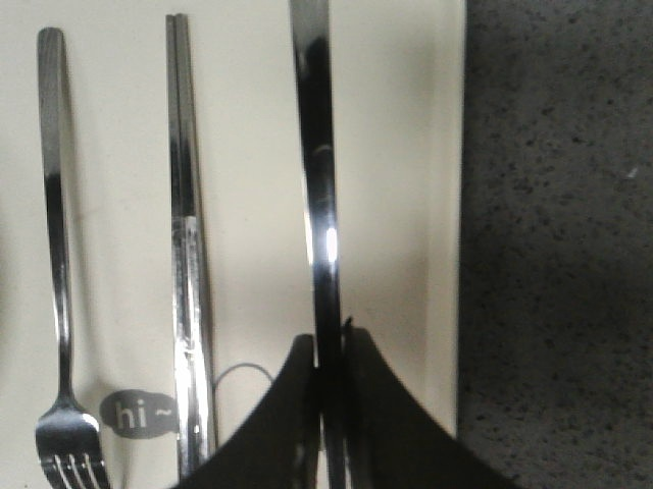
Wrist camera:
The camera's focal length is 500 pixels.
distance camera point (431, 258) Depth: 17.6 cm.
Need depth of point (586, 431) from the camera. About 17.3 cm.
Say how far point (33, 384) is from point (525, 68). About 21.7 cm.
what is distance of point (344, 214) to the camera Roughly 18.3 cm from the viewpoint.
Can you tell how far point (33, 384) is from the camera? Maybe 19.4 cm.
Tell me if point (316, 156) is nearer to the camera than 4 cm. No
